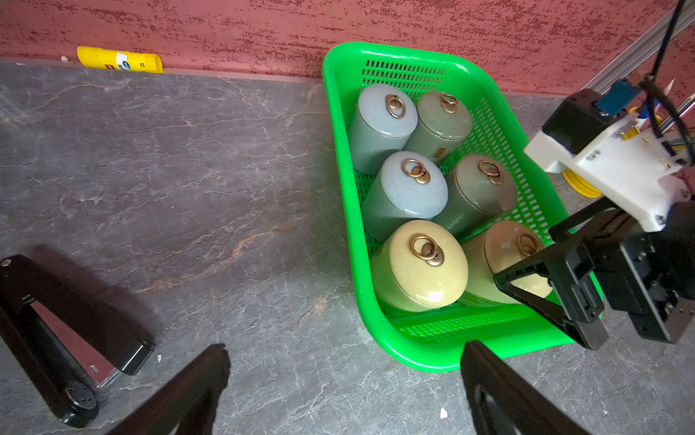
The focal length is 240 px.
Compared with the right side of the image, does the left side show more or less of the black stapler at pixel (67, 339)?
more
If the cream tea canister at pixel (500, 249) were nudged slightly to the right from the camera's view, would the cream tea canister at pixel (500, 249) and the black stapler at pixel (67, 339) end up closer together or further apart?
further apart
